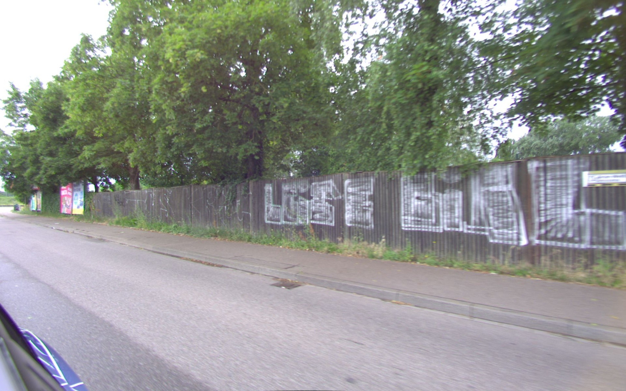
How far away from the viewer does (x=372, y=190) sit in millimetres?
7998

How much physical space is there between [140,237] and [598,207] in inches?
530

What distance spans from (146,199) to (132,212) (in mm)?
1992

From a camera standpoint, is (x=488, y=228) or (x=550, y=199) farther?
(x=488, y=228)

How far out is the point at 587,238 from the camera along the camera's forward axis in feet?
17.8

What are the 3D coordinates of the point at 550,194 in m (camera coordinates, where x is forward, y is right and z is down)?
(5.67, 4.22, 0.00)

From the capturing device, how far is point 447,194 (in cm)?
685

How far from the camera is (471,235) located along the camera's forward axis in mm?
6517

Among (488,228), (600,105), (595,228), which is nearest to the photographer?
(595,228)

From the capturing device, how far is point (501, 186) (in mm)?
6175

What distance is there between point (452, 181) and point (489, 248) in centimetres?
145

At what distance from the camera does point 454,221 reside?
6.75 metres

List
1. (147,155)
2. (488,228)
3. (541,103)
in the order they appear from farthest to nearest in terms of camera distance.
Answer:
(147,155) > (541,103) > (488,228)

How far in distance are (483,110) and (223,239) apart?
27.2ft

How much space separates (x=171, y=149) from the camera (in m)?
9.94

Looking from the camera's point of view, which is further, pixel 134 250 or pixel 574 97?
pixel 134 250

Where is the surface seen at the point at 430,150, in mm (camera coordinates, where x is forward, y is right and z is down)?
(6790, 2563, -885)

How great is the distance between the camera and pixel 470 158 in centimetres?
619

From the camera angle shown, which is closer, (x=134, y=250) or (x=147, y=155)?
(x=134, y=250)

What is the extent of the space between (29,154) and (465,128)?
29691mm

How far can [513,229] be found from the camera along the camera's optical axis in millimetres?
6024

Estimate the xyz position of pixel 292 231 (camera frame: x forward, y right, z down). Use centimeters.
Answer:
(965, -47, 108)

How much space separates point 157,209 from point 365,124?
479 inches
